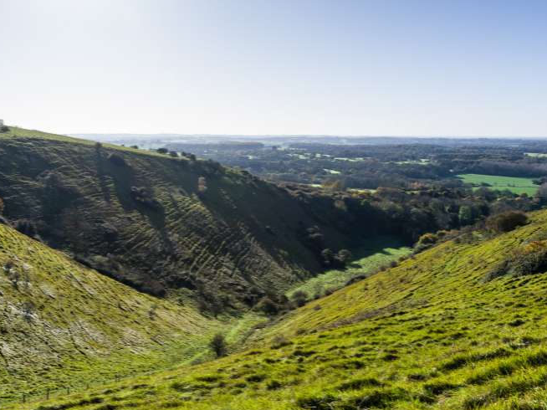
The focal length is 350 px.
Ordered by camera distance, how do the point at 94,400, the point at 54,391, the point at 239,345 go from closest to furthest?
the point at 94,400 → the point at 54,391 → the point at 239,345

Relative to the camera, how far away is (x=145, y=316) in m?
54.9

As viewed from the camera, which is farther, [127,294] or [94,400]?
[127,294]

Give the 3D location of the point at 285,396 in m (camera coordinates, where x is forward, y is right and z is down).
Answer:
(12.62, 0.40, 6.80)

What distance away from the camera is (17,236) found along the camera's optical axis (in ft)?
185

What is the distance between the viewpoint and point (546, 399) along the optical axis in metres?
6.09

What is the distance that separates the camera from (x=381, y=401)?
31.4ft

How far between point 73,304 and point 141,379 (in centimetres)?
3094

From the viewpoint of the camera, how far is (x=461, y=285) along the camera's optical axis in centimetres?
3307

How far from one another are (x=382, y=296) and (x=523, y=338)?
31112mm

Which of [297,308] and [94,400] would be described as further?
[297,308]

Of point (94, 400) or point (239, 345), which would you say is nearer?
point (94, 400)

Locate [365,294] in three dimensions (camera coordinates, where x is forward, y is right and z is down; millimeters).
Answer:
(50251, 12797, 12680)

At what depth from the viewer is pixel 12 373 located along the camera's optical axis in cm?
3112

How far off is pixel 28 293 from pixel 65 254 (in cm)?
2291

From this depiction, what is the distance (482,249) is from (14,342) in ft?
180

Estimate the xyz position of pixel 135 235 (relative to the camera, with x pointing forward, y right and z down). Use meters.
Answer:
(77.89, -31.41, 6.95)

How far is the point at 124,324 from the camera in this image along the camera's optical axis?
4957 centimetres

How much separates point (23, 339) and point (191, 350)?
20.0 m

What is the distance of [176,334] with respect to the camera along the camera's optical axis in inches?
2093

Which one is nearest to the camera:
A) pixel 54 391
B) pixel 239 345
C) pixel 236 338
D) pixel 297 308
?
pixel 54 391

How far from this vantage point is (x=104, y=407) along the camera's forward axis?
15.3 metres

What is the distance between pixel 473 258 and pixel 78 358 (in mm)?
46877
